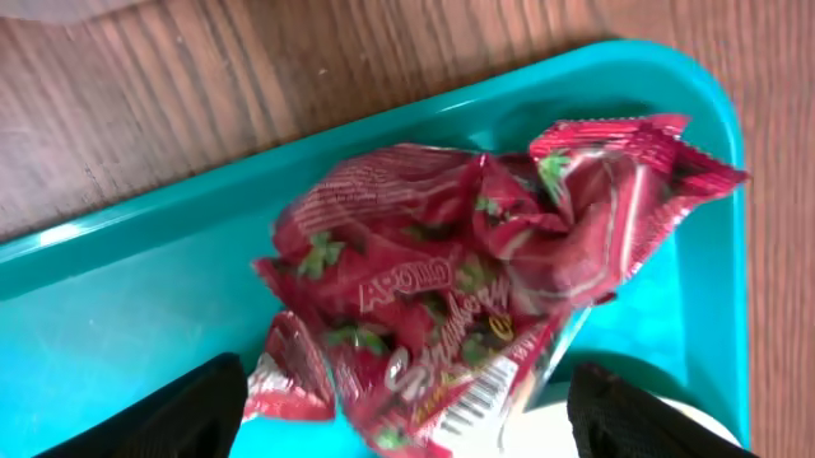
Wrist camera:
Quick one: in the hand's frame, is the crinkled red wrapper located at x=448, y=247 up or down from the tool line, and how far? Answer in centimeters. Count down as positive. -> -2.3
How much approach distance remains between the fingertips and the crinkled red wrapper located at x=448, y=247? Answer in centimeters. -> 2.0
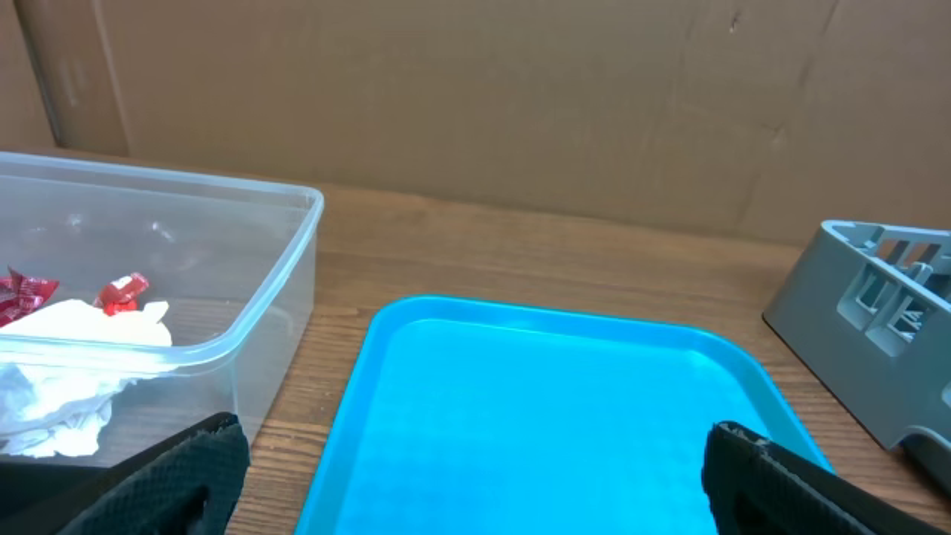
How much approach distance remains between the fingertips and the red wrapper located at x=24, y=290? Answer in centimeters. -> 20.4
